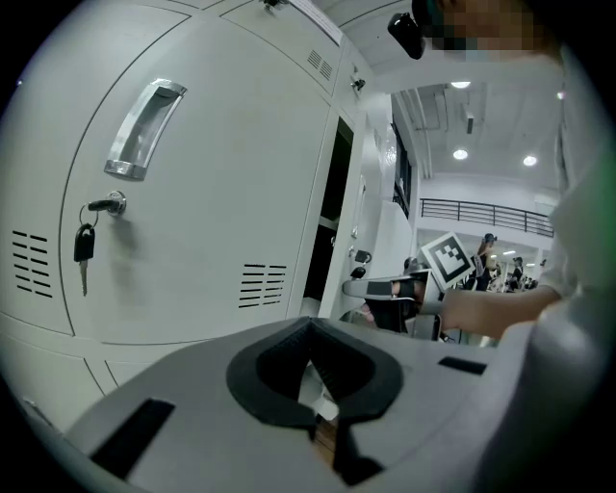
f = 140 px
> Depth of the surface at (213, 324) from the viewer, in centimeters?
Its depth is about 14.4 cm.
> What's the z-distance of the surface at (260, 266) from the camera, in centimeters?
The surface at (260, 266) sits about 18.1 cm away.
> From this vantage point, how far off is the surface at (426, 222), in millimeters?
The depth is 4927 mm.
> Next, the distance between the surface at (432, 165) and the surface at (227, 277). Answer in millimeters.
Close to 7570 mm.
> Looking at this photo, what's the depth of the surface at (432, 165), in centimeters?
Approximately 444.8 cm.
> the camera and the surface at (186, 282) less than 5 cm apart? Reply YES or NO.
NO
